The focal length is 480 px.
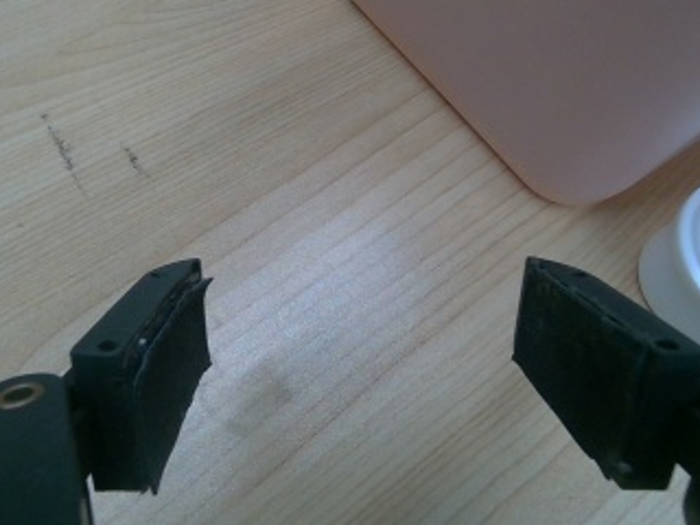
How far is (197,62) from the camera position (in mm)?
187

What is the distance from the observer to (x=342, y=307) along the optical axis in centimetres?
15.6

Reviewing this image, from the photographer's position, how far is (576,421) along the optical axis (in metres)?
0.085

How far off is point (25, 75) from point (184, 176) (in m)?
0.082

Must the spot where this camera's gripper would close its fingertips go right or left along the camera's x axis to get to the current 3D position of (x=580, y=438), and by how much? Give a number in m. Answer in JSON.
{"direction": "right", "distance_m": 0.039}

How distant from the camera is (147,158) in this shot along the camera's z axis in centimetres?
16.9

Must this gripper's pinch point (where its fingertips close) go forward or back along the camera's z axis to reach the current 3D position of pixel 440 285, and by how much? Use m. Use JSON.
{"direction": "forward", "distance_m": 0.047}

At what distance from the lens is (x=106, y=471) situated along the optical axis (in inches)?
2.70

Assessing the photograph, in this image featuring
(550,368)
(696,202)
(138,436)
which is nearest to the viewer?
(138,436)

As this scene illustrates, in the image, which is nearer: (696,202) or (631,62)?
(631,62)

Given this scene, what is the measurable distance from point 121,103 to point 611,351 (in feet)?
0.590

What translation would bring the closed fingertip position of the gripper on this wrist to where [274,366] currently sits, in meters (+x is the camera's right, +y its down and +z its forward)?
(-0.024, 0.025, 0.033)

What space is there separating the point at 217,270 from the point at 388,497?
87 millimetres

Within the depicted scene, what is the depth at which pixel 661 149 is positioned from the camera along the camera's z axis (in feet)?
0.465

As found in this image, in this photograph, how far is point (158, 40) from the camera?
0.620ft

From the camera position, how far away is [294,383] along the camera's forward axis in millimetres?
146

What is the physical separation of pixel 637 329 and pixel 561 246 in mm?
103

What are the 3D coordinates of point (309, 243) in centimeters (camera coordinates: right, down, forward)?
(-1.4, -0.6, 16.3)

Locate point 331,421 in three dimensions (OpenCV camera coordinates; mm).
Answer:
(-6, 48, 143)

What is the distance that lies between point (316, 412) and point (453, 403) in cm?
4.2

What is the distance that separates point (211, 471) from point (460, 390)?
79 millimetres

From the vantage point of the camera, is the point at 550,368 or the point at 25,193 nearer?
the point at 550,368

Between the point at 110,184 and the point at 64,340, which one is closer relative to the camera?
the point at 64,340

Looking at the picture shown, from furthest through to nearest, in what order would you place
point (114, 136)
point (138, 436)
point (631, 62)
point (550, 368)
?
point (114, 136)
point (631, 62)
point (550, 368)
point (138, 436)

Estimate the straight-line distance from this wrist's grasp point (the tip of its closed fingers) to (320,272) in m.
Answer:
0.047

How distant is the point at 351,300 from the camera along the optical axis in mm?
157

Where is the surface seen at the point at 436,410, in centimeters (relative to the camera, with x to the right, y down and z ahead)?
(2.6, 4.5, 14.7)
